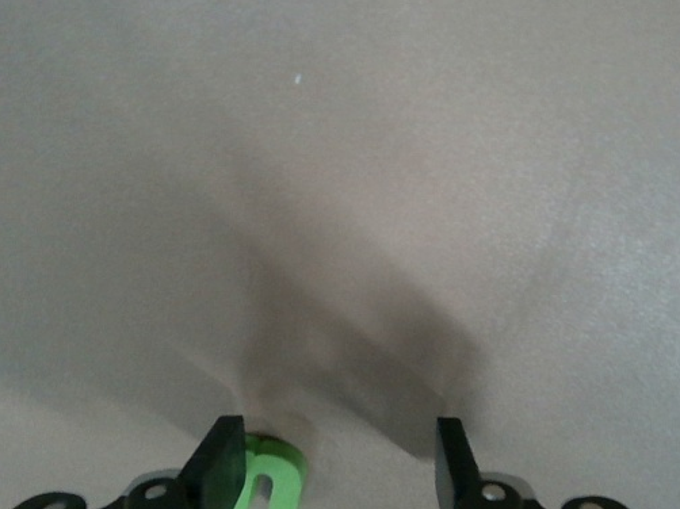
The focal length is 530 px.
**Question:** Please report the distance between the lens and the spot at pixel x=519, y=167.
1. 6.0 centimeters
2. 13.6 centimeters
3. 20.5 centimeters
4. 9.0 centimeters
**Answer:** 2

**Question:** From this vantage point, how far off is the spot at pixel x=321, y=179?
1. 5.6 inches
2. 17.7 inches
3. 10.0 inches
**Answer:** 1

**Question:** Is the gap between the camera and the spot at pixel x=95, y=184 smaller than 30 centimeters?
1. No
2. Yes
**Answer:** 2

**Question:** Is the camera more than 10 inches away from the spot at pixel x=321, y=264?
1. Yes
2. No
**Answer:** 2

